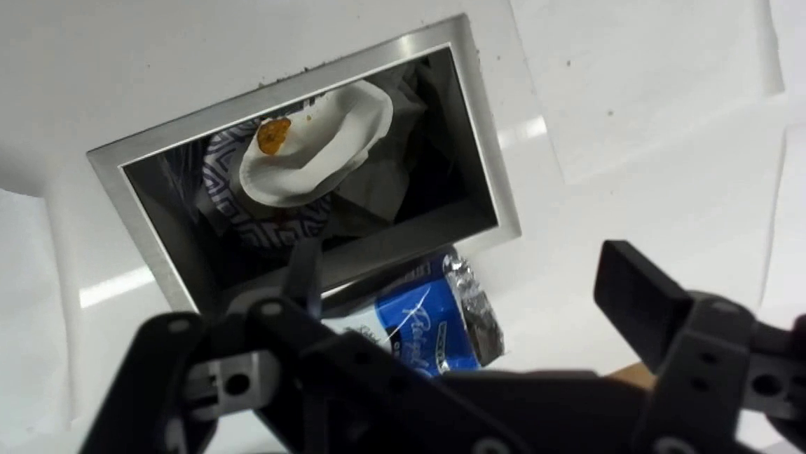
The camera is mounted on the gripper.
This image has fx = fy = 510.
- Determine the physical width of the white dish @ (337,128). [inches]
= 3.5
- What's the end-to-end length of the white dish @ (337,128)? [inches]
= 7.1
